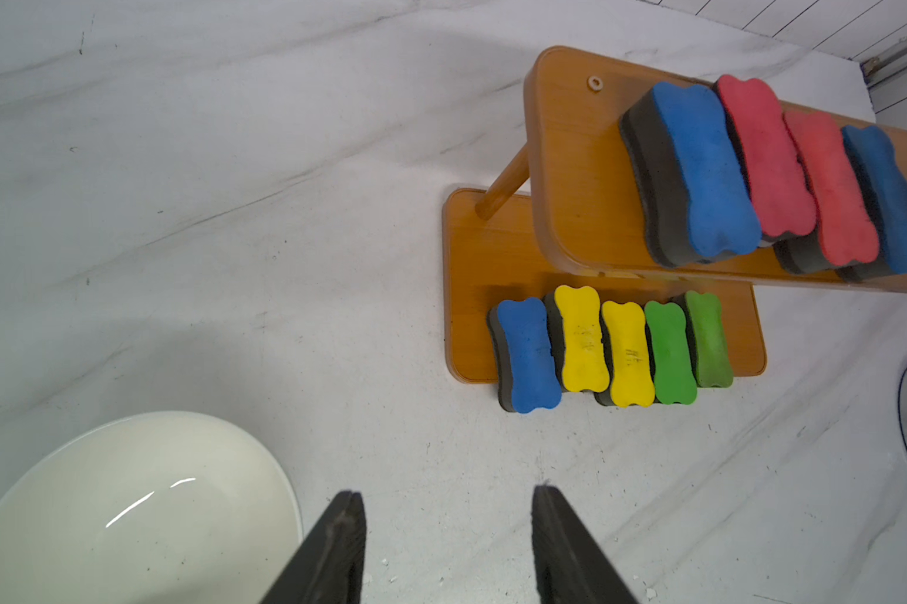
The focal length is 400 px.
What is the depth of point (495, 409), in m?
0.278
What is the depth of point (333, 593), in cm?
7.2
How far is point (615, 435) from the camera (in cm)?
30.1
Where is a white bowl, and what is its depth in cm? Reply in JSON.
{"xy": [145, 531], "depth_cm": 20.8}
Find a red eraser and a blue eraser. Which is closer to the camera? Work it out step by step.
Red eraser: pixel (784, 206), depth ~ 16.6 cm
Blue eraser: pixel (529, 389), depth ~ 25.5 cm
Compare the depths: 16.6 < 25.5
Closer to the camera: red eraser
